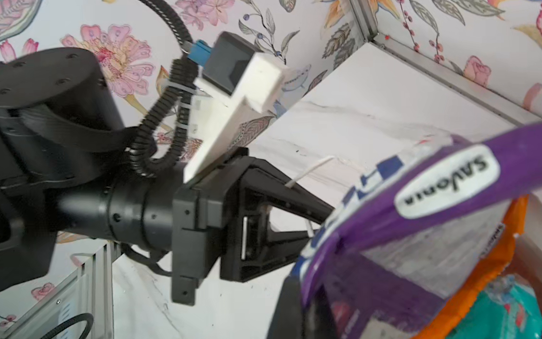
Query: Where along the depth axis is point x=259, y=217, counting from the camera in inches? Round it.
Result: 9
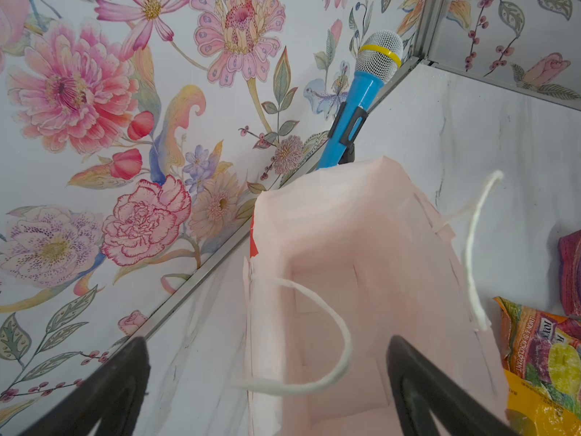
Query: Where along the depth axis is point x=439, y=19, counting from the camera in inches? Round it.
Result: 24
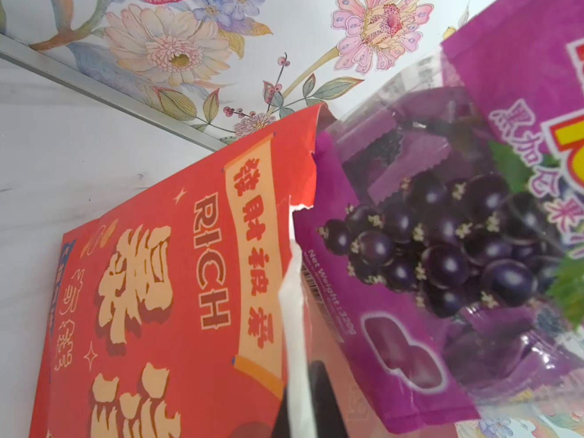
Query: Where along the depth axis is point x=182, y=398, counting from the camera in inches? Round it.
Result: 5
